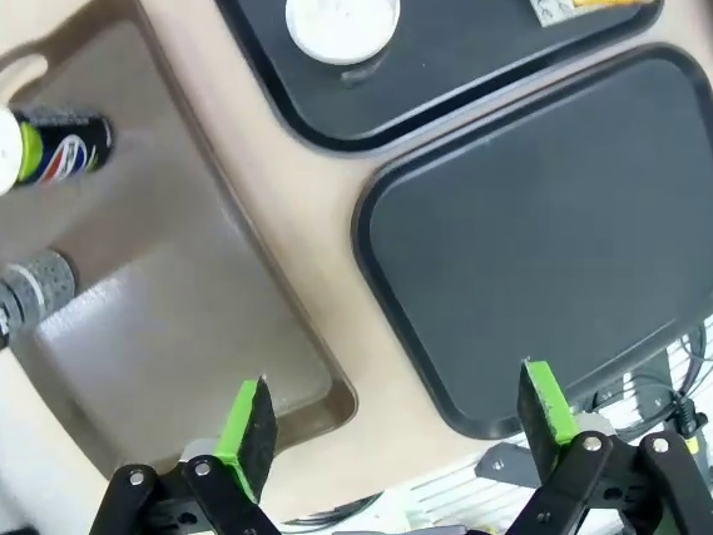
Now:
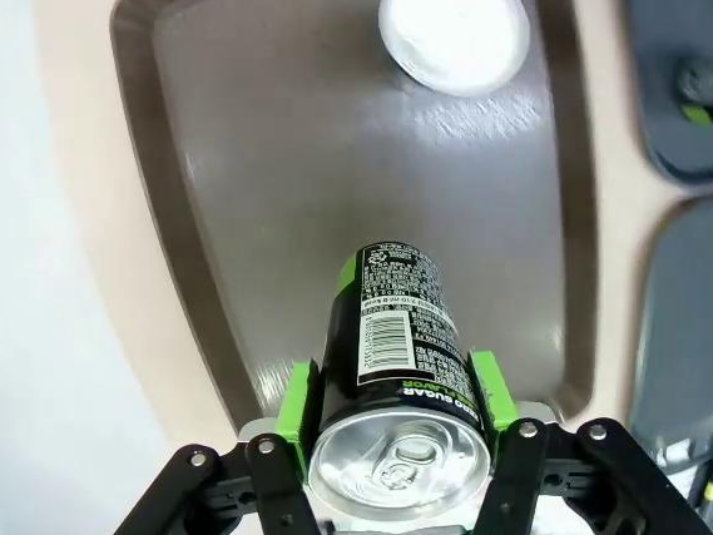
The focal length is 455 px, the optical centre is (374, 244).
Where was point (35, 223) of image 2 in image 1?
out of view
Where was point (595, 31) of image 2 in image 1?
[217, 54]
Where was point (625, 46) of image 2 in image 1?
[251, 51]
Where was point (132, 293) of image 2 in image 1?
[7, 370]
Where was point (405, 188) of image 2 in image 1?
[117, 247]
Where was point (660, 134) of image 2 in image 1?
[320, 114]
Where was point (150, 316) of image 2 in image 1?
[22, 384]
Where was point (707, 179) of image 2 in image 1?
[403, 135]
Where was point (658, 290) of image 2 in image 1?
[395, 267]
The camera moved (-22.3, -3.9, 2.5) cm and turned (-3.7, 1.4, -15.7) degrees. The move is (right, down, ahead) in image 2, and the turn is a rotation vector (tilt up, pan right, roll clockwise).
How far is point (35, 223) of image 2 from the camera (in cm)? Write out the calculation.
Match in image 1: out of view, so can't triangulate
Estimated depth ≈ 30.4 cm
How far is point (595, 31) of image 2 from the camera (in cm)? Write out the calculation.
Match in image 1: (217, 54)
Lens distortion: too large to triangulate
Estimated depth ≈ 25.6 cm
